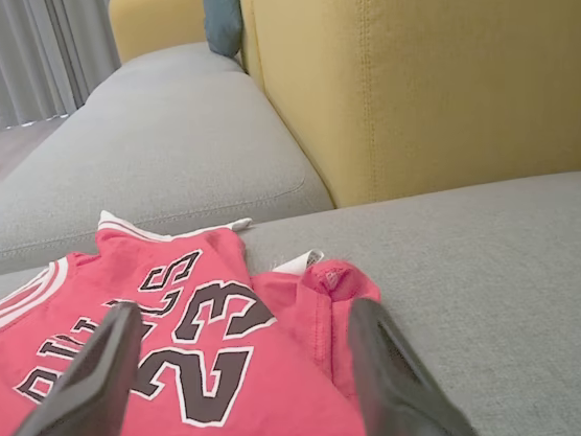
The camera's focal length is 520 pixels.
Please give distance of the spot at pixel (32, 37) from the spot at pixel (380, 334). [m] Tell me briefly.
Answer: About 3.95m, straight-line.
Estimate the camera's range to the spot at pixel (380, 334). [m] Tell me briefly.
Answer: I'd estimate 0.10m.
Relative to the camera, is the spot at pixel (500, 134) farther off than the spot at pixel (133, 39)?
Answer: No
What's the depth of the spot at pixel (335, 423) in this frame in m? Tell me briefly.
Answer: It's 0.21m away.
